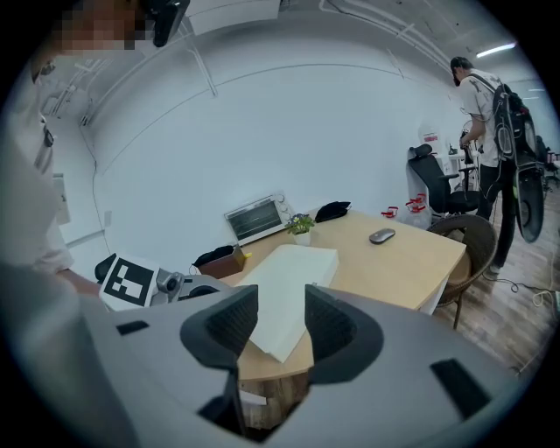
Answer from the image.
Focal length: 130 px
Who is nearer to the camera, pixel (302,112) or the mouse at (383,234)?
The mouse at (383,234).
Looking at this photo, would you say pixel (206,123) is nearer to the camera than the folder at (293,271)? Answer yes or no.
No.
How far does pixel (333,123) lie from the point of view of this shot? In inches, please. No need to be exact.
38 in.
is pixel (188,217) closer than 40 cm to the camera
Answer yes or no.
No.
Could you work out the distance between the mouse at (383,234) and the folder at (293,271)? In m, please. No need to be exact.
0.34 m.
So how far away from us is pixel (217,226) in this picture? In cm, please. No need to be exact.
106 cm.
